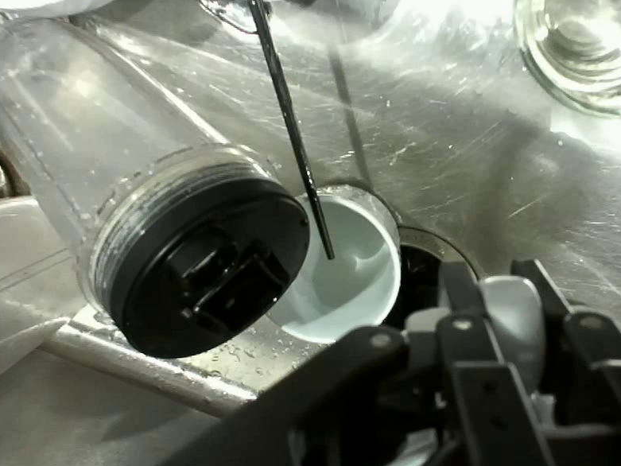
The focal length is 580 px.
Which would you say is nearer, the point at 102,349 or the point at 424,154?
the point at 424,154

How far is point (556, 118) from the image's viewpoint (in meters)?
0.337

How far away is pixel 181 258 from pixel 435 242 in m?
0.194

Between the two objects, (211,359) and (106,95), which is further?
(211,359)

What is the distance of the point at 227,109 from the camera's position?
392mm

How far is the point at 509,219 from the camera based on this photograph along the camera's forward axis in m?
0.363

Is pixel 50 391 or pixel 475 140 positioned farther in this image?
pixel 50 391

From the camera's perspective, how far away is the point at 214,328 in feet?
0.919

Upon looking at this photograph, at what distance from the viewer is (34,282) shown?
0.361m

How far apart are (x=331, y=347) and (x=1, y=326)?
0.264 m

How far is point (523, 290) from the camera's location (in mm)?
139

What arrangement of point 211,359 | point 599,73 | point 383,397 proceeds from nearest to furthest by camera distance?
point 383,397, point 599,73, point 211,359

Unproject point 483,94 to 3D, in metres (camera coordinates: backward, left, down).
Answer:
(-0.345, -0.105, -0.084)

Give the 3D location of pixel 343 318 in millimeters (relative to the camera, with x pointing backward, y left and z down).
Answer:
(-355, -20, 52)

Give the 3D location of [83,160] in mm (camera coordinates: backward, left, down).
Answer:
(-277, 99, -32)

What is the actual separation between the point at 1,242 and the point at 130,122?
0.116 metres

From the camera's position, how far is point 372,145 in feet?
1.224

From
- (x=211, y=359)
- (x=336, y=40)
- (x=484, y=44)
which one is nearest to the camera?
(x=484, y=44)

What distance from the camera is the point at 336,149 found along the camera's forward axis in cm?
38.0

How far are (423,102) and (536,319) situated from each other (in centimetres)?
24.6

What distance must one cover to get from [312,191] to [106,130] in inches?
4.01

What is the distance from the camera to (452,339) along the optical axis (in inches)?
4.56
